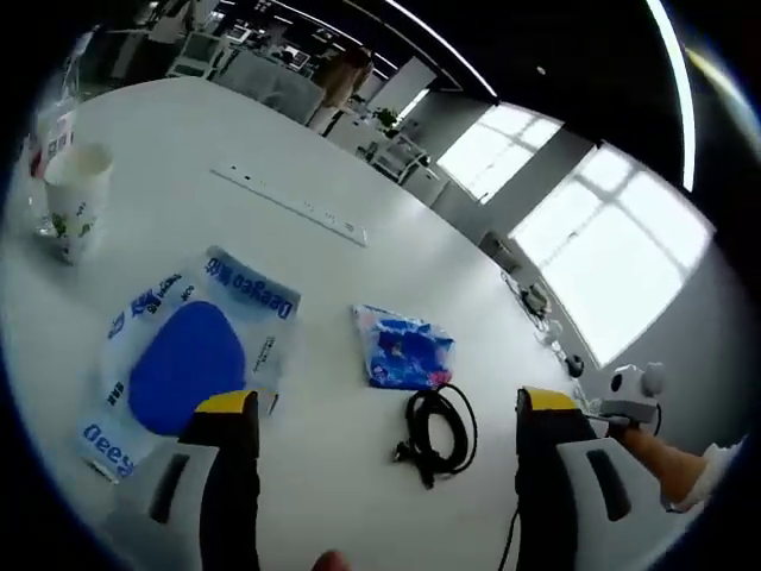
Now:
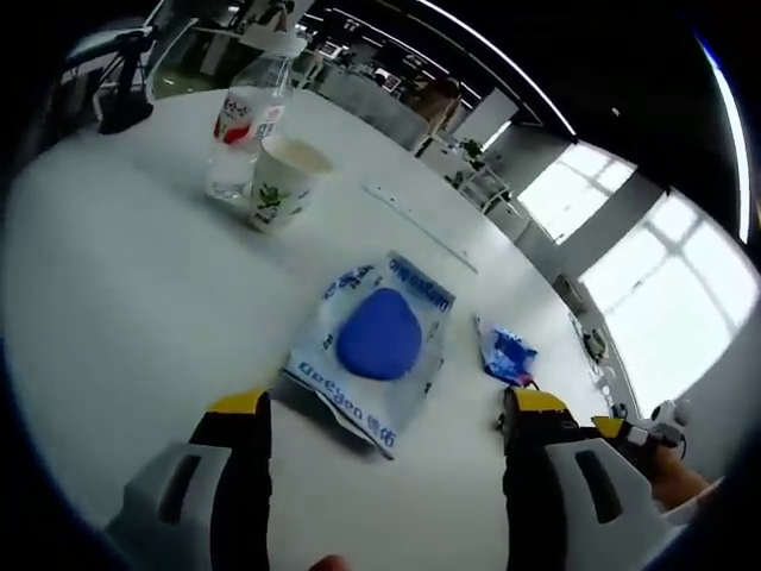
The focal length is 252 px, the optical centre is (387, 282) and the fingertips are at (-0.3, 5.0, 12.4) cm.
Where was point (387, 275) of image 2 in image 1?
[201, 282]
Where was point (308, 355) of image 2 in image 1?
[97, 414]
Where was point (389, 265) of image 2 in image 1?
[206, 268]
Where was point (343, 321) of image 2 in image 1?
[134, 363]
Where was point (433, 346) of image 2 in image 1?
[265, 374]
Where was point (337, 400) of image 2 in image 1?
[122, 473]
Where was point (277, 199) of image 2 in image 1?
[62, 225]
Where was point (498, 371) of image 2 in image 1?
[395, 379]
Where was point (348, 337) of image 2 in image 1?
[138, 383]
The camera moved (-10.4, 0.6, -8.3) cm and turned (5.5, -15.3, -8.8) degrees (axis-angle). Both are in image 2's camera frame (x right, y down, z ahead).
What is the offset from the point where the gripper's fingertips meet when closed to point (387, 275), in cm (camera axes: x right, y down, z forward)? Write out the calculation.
In image 1: (201, 282)
Lens distortion: too large to triangulate
Depth by eye ≈ 28.5 cm
Right of the camera = (x - centre x) × depth / focal length = (387 - 387) × 28.5 / 252 = 0.0 cm
Down from the camera = (y - centre y) × depth / focal length = (275 - 282) × 28.5 / 252 = -0.8 cm
Offset = (right, down, depth) - fingertips = (0.0, -0.8, 28.5) - (-0.3, 5.0, 12.4) = (0.3, -5.8, 16.1) cm
Between the fingers? no
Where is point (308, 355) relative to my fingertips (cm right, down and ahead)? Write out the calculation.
In image 1: (97, 414)
Lens distortion: too large to triangulate
Depth by eye ≈ 16.7 cm
Right of the camera ≈ -5.6 cm
Down from the camera ≈ 5.1 cm
Offset = (right, down, depth) - fingertips = (-5.6, 5.1, 16.7) - (-0.3, 5.0, 12.4) = (-5.3, 0.1, 4.3) cm
Between the fingers? no
